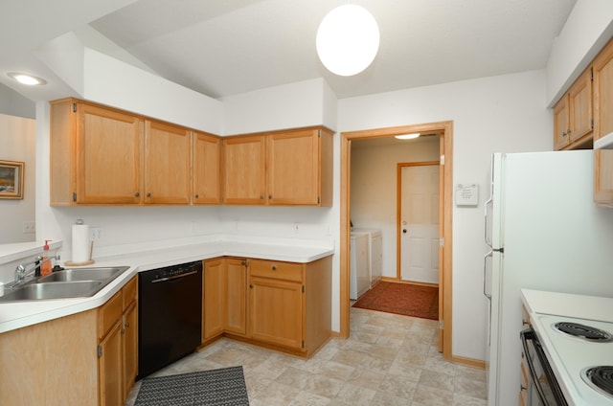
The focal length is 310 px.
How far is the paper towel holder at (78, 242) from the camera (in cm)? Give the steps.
Edge pixels: (79, 219), (79, 266)
Real span: about 35.9 cm
Span in the image = 266 - 219 = 47 px
Distance = focal length * real span / span in the image = 310 * 35.9 / 47 = 236.8 cm
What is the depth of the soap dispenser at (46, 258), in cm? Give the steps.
Edge pixels: (45, 240), (45, 275)
Real span: about 23.4 cm
Span in the image = 275 - 240 = 35 px
Distance = focal length * real span / span in the image = 310 * 23.4 / 35 = 207.3 cm
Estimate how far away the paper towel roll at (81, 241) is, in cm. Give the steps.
Edge pixels: (81, 223), (80, 263)
Real span: about 29.4 cm
Span in the image = sqrt((81 - 80)^2 + (263 - 223)^2) = 40 px
Distance = focal length * real span / span in the image = 310 * 29.4 / 40 = 227.8 cm
